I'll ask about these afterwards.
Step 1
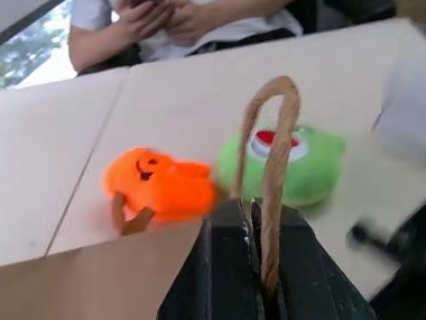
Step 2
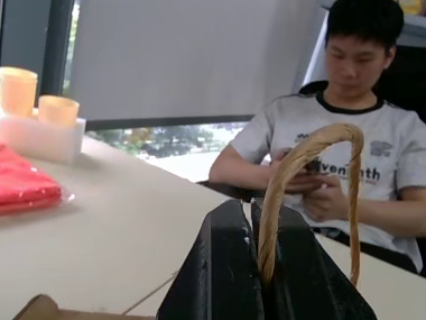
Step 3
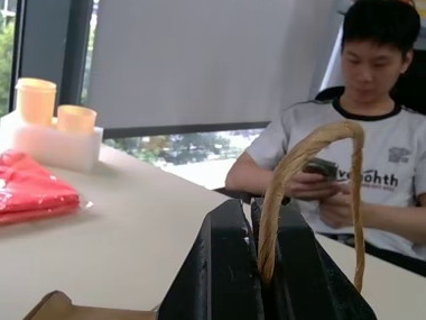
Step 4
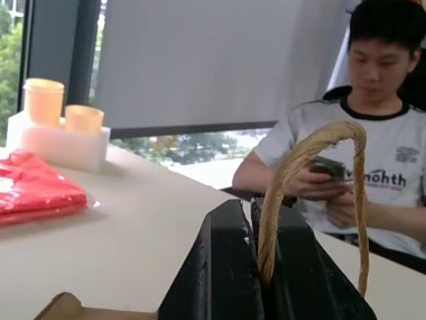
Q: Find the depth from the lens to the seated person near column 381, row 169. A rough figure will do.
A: 39 in
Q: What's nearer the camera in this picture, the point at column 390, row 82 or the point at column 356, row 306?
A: the point at column 356, row 306
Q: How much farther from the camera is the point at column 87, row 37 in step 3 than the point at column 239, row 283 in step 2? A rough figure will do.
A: 39 in
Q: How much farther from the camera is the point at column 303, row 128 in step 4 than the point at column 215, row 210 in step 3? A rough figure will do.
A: 40 in
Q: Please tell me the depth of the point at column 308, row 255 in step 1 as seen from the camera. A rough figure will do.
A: 3 in
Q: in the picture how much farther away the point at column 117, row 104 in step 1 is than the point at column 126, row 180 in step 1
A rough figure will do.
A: 10 in
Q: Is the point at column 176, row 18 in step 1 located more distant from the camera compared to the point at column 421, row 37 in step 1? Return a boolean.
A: true
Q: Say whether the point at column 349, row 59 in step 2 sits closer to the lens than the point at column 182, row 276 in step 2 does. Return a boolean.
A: false
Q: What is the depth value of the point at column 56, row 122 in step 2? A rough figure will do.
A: 27 in
